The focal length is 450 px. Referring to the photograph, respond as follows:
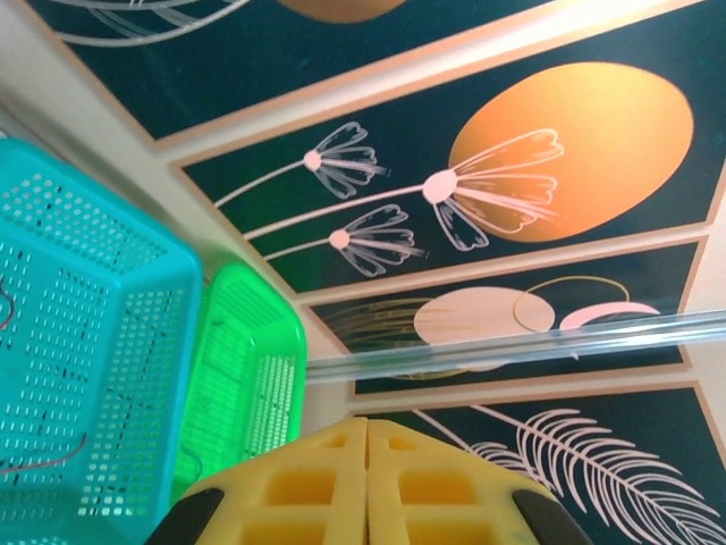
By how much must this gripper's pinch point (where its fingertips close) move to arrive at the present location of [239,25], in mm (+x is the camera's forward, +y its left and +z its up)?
(317, 113, 264)

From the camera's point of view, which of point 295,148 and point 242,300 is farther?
point 242,300

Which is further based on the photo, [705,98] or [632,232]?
[632,232]

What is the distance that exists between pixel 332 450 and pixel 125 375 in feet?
1.75

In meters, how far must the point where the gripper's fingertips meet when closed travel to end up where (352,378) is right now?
0.92

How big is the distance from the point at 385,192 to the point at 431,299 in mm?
267

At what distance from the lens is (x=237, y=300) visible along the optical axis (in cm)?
73.3

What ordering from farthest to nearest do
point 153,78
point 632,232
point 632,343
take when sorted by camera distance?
point 632,343 → point 632,232 → point 153,78

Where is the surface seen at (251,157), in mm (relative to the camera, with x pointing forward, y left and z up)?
(539, 132, 142)

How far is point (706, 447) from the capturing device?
68.3cm

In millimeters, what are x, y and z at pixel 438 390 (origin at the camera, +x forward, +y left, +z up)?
(903, -156, -231)

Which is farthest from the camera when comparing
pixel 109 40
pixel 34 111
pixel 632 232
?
pixel 632 232

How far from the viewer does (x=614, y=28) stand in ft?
1.29

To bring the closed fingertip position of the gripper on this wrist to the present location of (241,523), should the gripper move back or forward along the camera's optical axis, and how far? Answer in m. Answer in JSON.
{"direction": "back", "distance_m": 0.036}

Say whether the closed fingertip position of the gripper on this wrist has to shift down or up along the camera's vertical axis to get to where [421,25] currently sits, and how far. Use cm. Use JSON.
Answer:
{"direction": "up", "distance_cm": 25.9}

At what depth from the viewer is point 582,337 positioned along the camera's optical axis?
829mm

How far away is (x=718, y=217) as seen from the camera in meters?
0.58

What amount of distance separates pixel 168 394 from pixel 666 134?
61.8 cm

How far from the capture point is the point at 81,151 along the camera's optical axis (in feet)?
1.78

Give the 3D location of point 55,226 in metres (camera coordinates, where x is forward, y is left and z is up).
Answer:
(0.469, 0.323, 0.051)

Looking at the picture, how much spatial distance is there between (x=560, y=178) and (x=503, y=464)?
511 millimetres

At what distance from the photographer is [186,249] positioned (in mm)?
554

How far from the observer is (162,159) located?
548 millimetres

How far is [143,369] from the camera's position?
0.52 m

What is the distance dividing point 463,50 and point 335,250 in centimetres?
34.2

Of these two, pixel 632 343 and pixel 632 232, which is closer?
pixel 632 232

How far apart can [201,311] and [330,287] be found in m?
0.23
